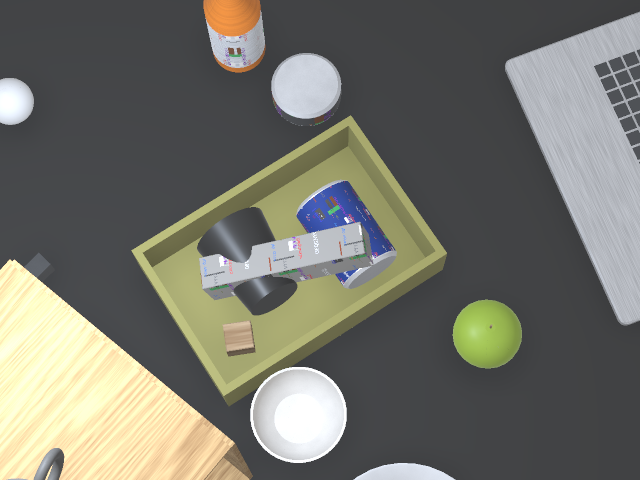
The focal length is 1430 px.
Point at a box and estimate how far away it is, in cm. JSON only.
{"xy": [290, 259], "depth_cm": 159.8}
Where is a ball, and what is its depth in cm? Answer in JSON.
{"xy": [15, 101], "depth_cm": 170.5}
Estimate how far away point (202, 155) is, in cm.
173.8
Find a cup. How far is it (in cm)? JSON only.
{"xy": [238, 249], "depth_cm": 161.4}
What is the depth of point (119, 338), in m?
1.679
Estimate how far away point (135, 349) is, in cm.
167.5
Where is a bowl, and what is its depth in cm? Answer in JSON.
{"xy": [298, 414], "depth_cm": 164.8}
